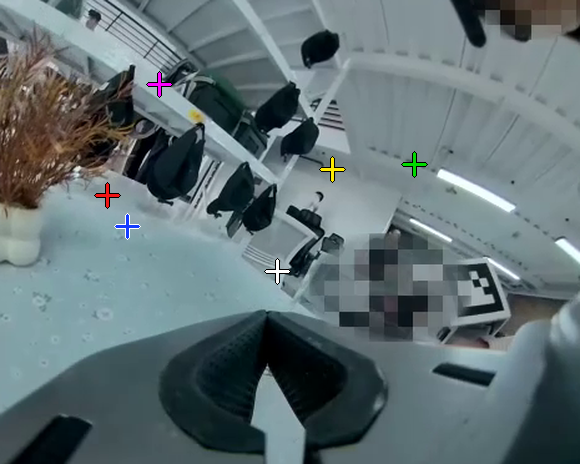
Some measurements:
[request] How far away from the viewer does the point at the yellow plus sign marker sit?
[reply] Maybe 4.80 m.
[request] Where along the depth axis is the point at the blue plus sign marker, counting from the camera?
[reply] Maybe 0.38 m.
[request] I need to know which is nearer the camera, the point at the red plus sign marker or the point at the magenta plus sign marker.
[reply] That's the point at the magenta plus sign marker.
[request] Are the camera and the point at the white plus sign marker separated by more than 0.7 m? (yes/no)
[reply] Yes
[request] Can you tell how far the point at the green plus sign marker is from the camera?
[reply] I'd say 3.11 m.
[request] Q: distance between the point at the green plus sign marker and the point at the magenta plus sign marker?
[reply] I'd say 3.93 m.
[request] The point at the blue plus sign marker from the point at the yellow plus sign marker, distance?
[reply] Around 4.96 m.
